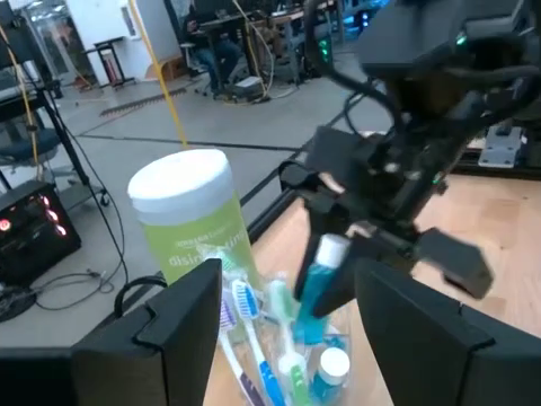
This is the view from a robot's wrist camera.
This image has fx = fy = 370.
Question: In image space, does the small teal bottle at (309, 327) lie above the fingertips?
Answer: no

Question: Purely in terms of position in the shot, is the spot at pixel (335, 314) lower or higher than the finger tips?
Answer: lower

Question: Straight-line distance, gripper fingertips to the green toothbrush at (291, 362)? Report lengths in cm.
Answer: 19.4

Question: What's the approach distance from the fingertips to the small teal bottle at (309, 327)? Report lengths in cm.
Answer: 14.2

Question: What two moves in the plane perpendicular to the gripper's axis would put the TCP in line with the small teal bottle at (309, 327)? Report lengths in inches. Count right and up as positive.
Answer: (+1.3, -5.2)

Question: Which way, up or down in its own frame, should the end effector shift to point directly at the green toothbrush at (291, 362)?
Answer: down

